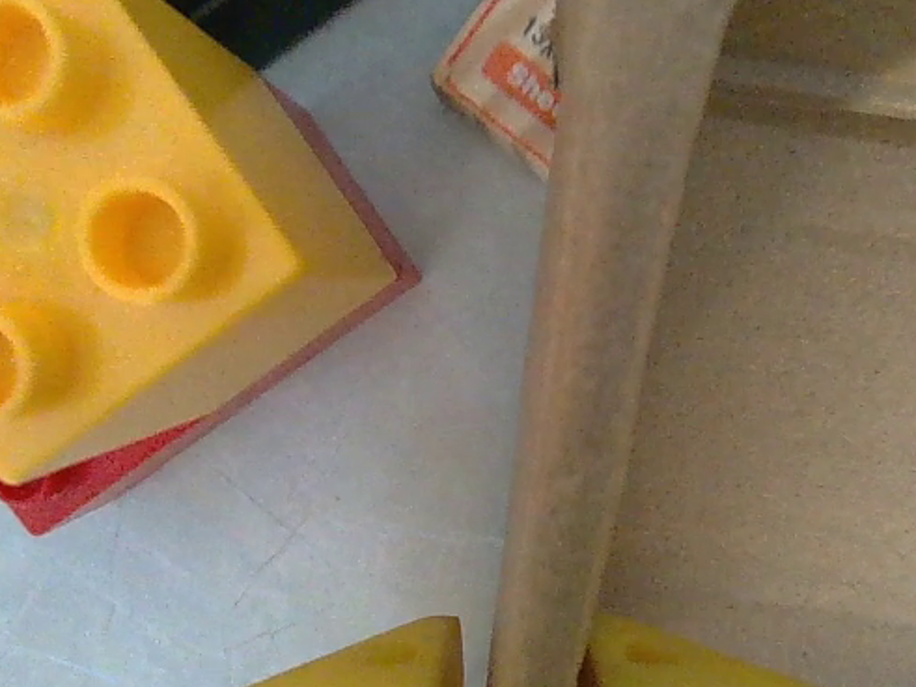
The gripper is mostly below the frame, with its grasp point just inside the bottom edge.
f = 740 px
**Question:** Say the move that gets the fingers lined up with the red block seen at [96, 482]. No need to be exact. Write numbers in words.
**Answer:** left two inches, up one inch

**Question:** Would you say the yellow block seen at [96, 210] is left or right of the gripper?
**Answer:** left

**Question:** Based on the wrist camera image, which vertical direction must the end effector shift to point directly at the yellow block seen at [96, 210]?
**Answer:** up

